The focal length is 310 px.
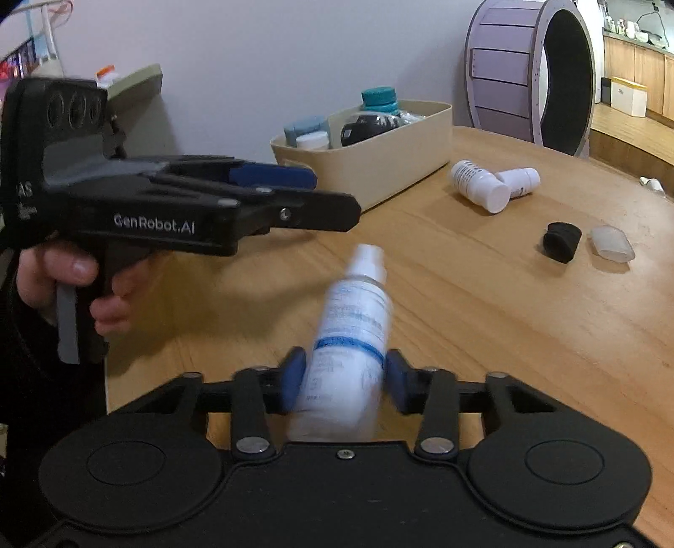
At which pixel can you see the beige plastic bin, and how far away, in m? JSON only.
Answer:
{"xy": [379, 168], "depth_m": 0.273}

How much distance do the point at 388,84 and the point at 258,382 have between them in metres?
1.06

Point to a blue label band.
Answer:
(352,337)

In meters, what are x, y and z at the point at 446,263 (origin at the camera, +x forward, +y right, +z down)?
(0.225, 0.075, -0.013)

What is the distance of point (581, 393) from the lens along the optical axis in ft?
0.42

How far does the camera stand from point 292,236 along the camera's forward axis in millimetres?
294

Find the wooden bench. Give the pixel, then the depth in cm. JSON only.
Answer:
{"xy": [527, 329], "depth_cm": 16.7}

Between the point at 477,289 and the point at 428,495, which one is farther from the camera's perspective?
the point at 477,289

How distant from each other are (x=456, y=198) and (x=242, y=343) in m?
0.23

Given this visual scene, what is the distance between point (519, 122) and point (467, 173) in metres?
0.85

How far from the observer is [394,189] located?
299 millimetres

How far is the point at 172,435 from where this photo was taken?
5.4 centimetres

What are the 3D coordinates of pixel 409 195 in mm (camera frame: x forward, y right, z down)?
(307, 65, -86)

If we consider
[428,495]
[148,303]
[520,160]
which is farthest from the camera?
[520,160]

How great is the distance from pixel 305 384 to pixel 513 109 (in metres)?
1.09

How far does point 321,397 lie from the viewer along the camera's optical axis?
4.27 inches

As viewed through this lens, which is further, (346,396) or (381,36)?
(381,36)

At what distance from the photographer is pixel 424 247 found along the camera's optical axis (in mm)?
243

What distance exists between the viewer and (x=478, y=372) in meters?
0.15

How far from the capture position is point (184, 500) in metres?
0.04
